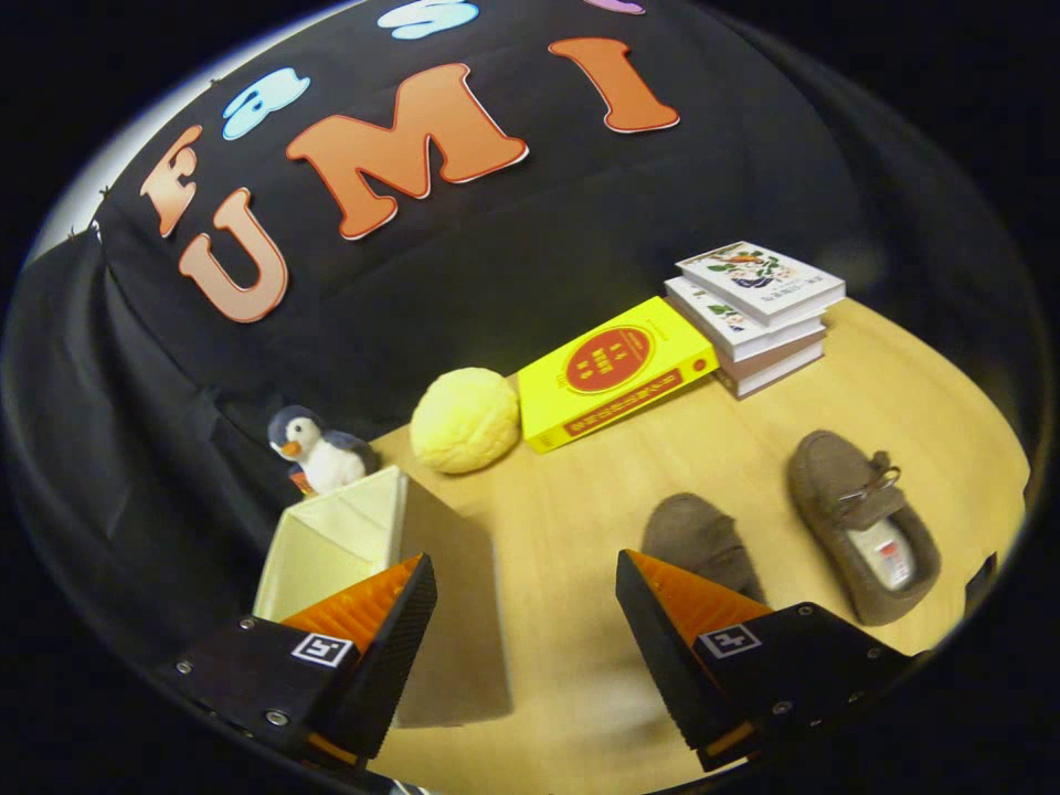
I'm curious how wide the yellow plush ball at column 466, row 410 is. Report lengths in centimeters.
14cm
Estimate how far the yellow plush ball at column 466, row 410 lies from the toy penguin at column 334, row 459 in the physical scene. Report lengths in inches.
11in
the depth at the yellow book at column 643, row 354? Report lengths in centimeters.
44cm
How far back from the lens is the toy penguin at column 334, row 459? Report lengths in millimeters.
547mm
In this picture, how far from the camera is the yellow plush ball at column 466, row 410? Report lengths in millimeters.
452mm
